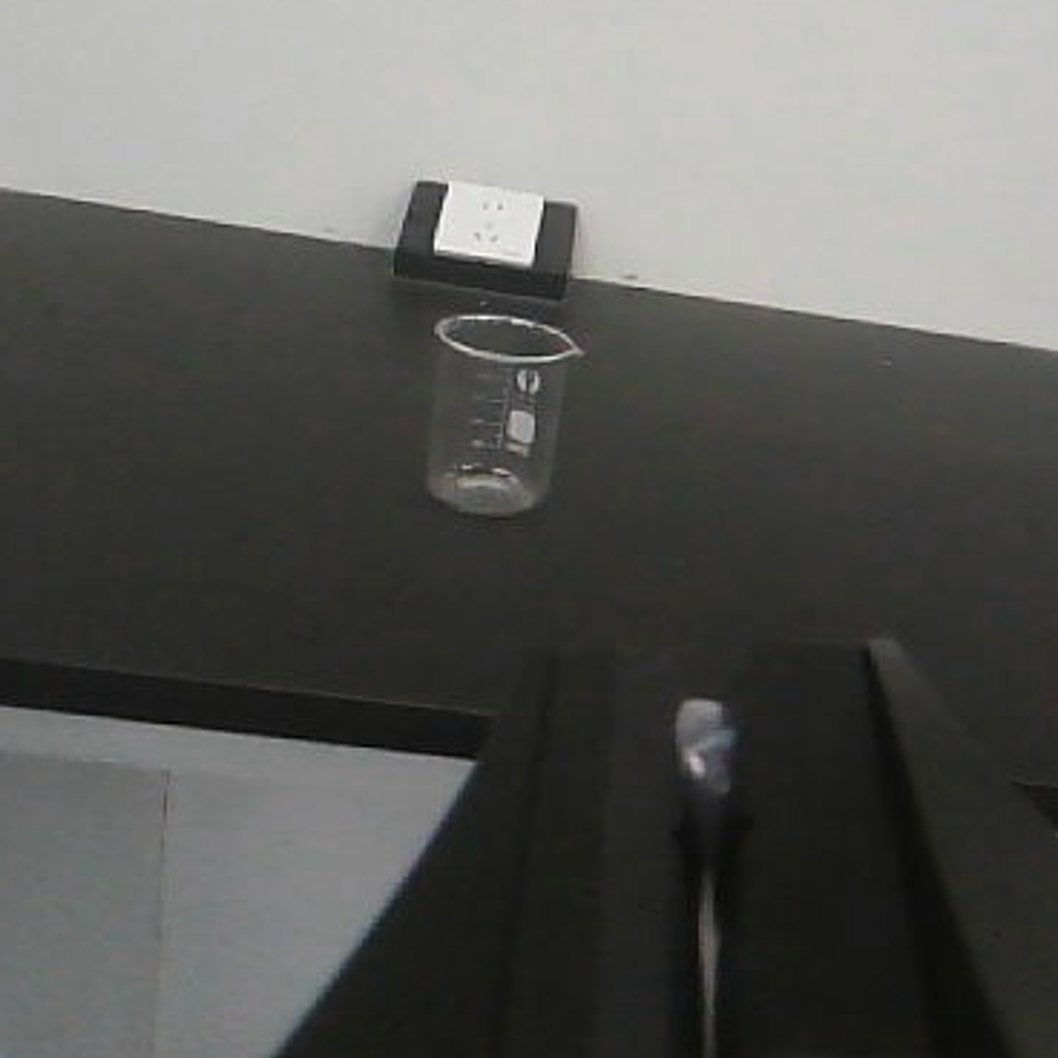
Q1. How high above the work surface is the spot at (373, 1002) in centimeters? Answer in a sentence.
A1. It's 28.4 centimetres up.

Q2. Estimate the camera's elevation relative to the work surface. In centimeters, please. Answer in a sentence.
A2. The camera is at 34.2 centimetres.

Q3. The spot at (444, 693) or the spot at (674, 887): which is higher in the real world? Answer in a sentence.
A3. It's the spot at (674, 887).

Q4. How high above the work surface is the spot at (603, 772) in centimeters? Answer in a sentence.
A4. It's 28.4 centimetres up.

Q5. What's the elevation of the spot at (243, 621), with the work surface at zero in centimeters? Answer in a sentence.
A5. Its height is 0.0 centimetres.

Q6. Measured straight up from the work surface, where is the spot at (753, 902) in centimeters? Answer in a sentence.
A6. Its height is 28.6 centimetres.

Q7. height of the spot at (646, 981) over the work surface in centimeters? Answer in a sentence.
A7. Its height is 28.6 centimetres.

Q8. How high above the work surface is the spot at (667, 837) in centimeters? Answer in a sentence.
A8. Its height is 28.5 centimetres.

